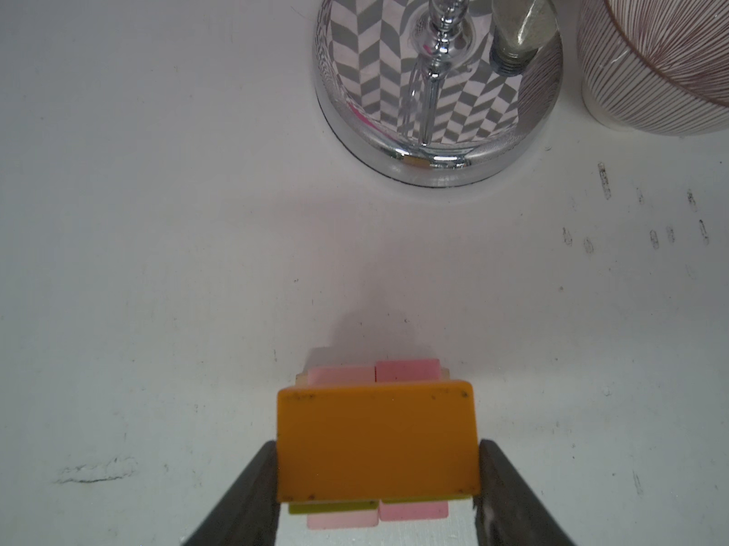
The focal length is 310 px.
Euclidean the orange bar at 376,449–the surface at 529,59 (millimeters) = 210
farther item, the surface at 471,287 vs the orange bar at 376,449 = surface at 471,287
depth to the surface at 93,380 (millimeters) = 164
range to the surface at 156,207 (millimeters) = 186
the surface at 419,467 to the surface at 623,184 straight line (millimeters) = 198
